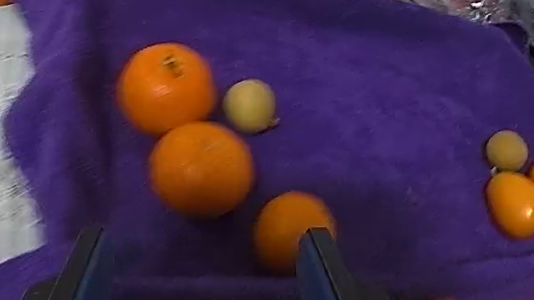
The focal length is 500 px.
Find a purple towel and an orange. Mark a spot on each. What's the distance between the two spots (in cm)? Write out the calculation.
Purple towel: pixel (395, 94), depth ≈ 29.7 cm
Orange: pixel (202, 166), depth ≈ 18.4 cm
Difference in the image plane ≈ 12.5 cm
Depth difference = 29.7 - 18.4 = 11.3 cm
Distance = sqrt(difference in the image plane^2 + depth difference^2) = sqrt(12.5^2 + 11.3^2) = 16.9 cm
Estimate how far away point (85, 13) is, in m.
0.23
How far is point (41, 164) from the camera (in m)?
0.17
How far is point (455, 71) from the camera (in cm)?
33.3
